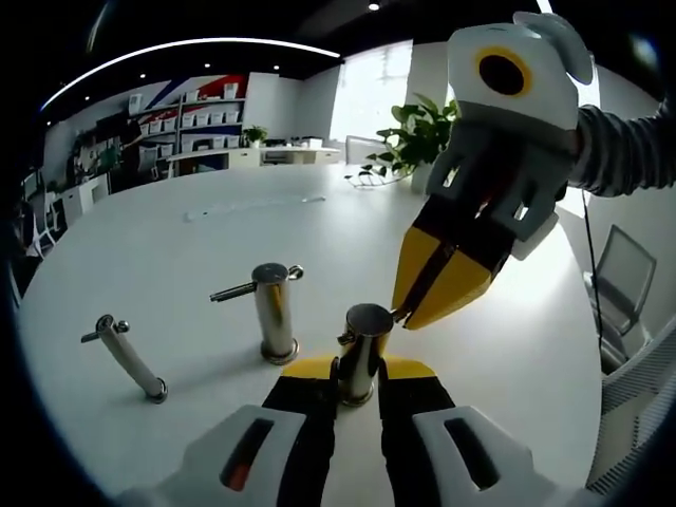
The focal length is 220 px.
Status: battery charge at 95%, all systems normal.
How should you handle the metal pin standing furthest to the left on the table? Grip it gently around its shaft and lift it straight up so it doesn't tip over.
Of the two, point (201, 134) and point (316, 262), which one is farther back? Point (201, 134)
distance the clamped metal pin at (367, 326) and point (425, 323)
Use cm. 3 cm
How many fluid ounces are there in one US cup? 8 fluid ounces
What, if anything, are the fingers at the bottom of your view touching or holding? A metal clevis pin
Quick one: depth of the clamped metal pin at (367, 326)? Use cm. 9 cm
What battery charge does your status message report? 95%
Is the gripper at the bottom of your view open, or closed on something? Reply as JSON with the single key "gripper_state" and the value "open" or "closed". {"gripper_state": "closed"}
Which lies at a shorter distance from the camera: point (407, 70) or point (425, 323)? Point (425, 323)
